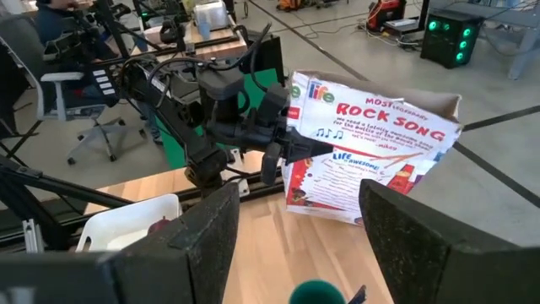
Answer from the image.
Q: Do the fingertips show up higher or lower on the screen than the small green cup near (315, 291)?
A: higher
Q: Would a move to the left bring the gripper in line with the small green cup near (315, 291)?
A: no
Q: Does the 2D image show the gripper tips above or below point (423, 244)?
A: above
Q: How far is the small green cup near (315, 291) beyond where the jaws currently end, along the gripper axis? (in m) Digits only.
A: 0.203
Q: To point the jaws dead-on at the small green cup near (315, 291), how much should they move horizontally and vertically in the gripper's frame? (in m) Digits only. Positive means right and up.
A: (0.057, -0.274)
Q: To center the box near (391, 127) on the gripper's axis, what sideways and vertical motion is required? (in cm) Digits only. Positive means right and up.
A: (15.5, -4.4)
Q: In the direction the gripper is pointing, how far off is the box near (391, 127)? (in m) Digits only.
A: 0.266
